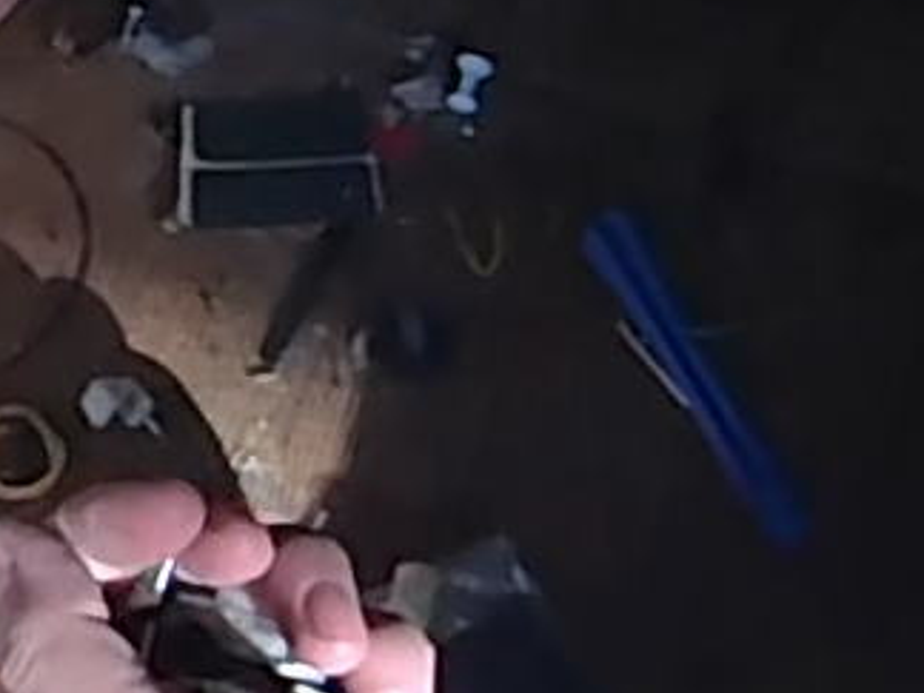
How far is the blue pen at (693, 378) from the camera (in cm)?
37.4
